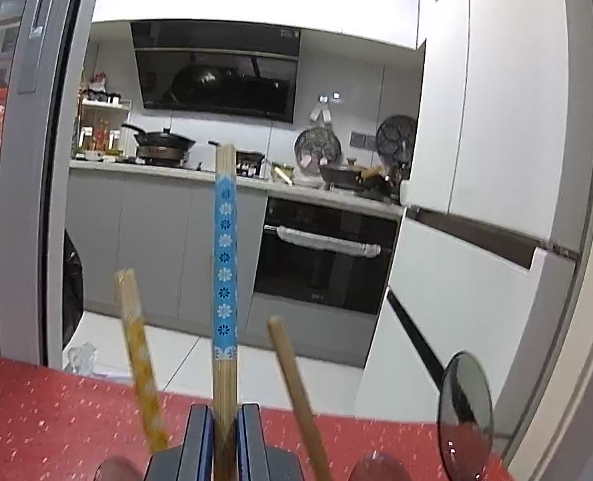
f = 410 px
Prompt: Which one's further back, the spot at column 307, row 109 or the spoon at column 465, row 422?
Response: spot at column 307, row 109

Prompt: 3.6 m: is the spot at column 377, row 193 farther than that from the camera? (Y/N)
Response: N.

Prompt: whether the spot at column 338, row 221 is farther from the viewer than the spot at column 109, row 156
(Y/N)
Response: N.

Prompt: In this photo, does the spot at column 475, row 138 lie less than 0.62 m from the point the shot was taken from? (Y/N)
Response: N.

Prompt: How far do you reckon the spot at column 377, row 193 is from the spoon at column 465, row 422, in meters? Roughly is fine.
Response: 1.9

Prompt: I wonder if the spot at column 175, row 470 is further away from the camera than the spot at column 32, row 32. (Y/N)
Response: N.

